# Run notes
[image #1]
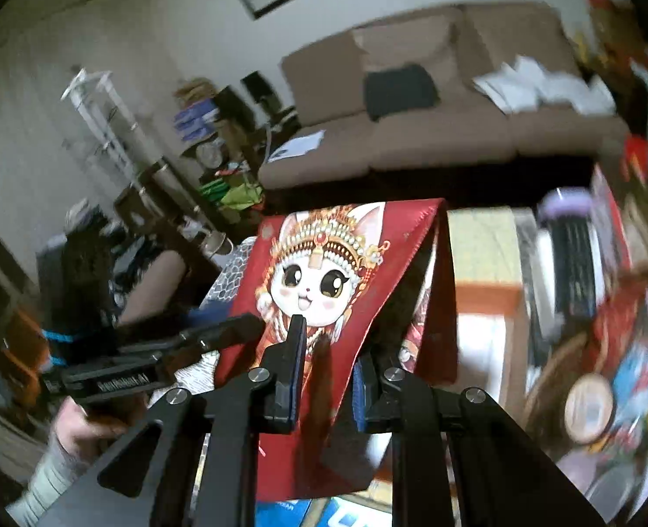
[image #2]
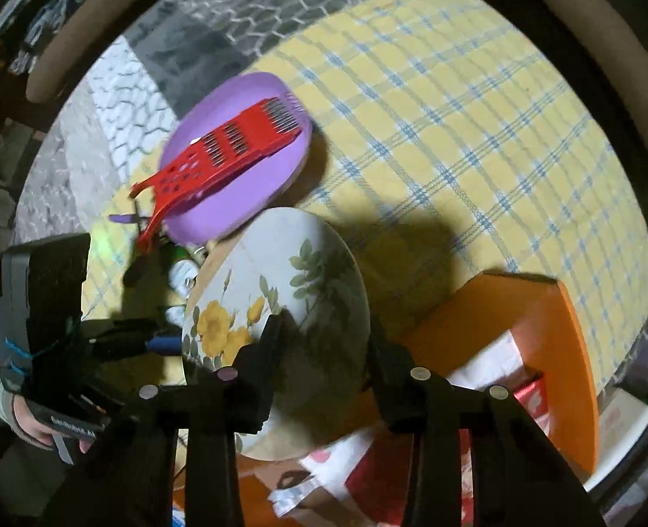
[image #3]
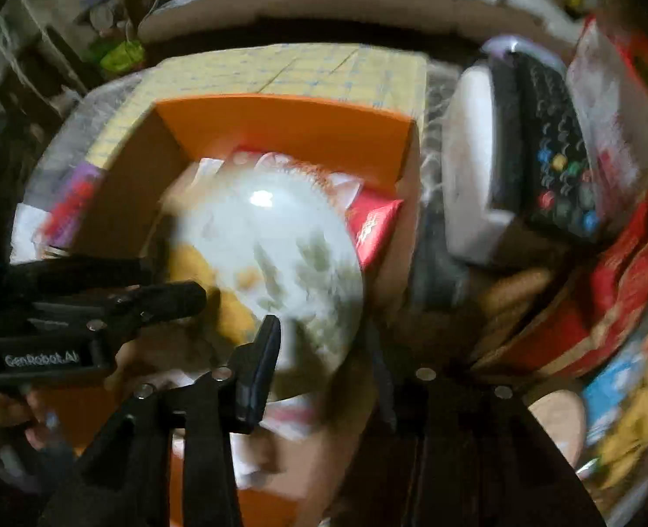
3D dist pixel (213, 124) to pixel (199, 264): 12 cm
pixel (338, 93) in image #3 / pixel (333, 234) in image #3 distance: 18 cm
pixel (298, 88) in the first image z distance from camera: 128 cm
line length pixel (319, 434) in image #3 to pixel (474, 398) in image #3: 15 cm
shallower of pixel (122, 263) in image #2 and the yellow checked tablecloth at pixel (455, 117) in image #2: the yellow checked tablecloth at pixel (455, 117) in image #2
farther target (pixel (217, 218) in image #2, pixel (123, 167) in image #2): pixel (123, 167) in image #2
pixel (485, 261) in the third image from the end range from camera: 46 cm
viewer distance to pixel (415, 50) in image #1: 99 cm
